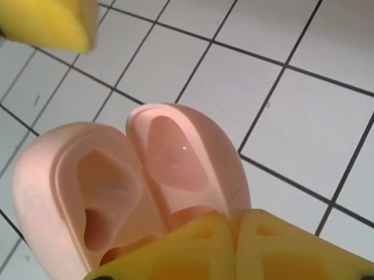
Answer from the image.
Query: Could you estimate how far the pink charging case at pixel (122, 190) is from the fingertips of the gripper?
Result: I estimate 2.8 cm.
